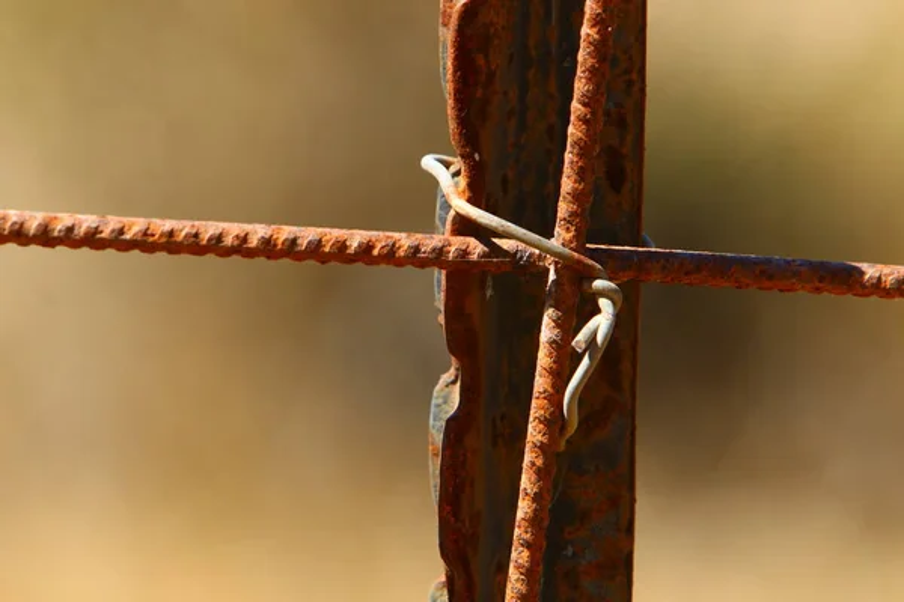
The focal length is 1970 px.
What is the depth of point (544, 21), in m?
0.40
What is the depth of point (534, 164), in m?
0.40
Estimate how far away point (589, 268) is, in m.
0.37
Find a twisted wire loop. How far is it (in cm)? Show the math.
Position in the image: (550, 249)
Edges: (442, 155), (598, 360)
Apparent span = √((598 − 442)² + (360 − 155)²) = 258 px
True span ≈ 4.8 cm
Distance = focal length × true span ÷ apparent span = 1970 × 4.8 ÷ 258 = 36.7 cm
